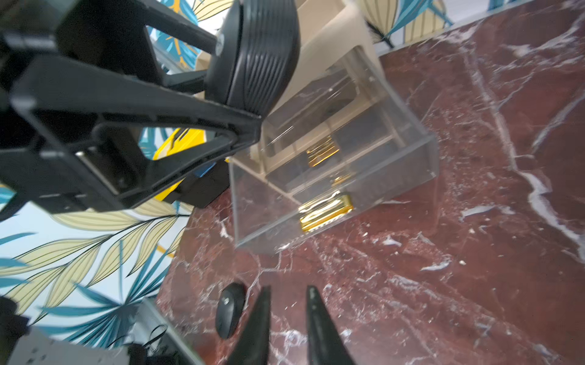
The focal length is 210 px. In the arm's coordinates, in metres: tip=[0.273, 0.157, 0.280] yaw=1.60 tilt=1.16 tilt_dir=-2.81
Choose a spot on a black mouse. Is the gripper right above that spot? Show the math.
Black mouse: pixel (232, 298)
Spot straight below the gripper: (288, 296)
Gap right in the picture ≈ -0.304 m
Gap up in the picture ≈ 0.039 m
Picture right, in the arm's axes = (cos(yaw), sin(yaw)) = (cos(1.60), sin(1.60)) = (-0.029, 1.000)
Picture up, in the arm's axes = (-sin(yaw), cos(yaw)) = (-1.000, -0.029)
Move = gap right × picture right + gap up × picture up = -0.304 × (-0.029, 1.000) + 0.039 × (-1.000, -0.029) = (-0.030, -0.305) m
Goal = tip + move = (0.273, 0.157) + (-0.030, -0.305) = (0.243, -0.148) m
Length of the move = √((-0.030)² + (-0.305)²) = 0.306 m
Lined up (within 0.02 m)? 0.306 ≥ 0.02, so no
